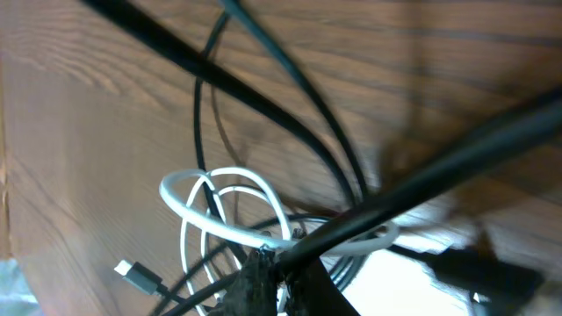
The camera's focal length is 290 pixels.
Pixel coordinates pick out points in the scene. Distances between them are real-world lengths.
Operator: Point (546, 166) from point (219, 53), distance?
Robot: 17 cm.
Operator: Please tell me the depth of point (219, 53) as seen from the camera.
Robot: 18 cm.
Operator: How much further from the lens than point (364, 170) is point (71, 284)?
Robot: 28 cm.
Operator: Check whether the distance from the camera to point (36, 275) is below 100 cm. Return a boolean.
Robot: True
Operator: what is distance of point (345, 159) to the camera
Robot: 14 cm.
